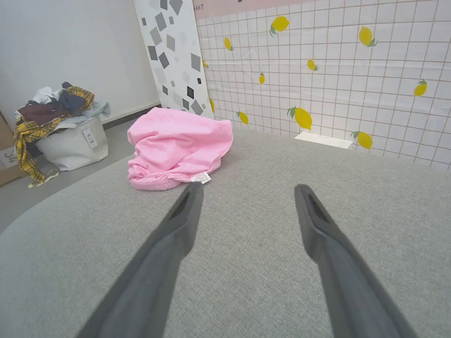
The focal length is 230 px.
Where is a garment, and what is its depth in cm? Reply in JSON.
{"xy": [180, 140], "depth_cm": 35.3}
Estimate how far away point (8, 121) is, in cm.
135.3
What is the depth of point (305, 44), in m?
0.836
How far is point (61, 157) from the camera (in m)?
1.272
